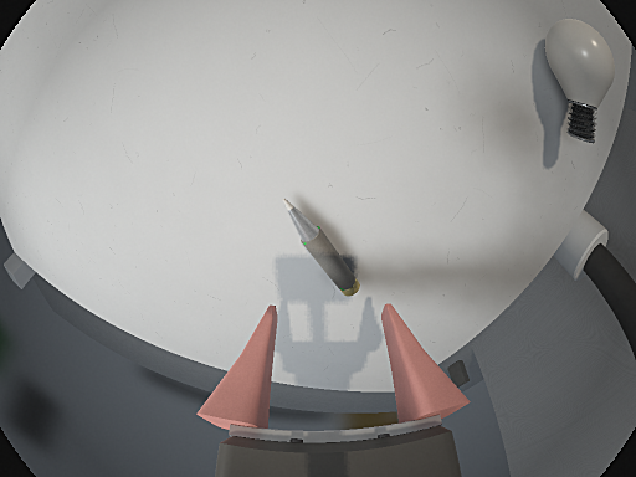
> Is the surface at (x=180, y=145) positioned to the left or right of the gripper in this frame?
left
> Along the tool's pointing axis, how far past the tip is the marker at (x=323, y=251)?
about 1.1 inches
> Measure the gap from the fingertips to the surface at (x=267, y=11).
about 6.9 inches
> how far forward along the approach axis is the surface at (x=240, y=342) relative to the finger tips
about 1.8 inches
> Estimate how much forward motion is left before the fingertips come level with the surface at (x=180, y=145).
about 1.7 inches
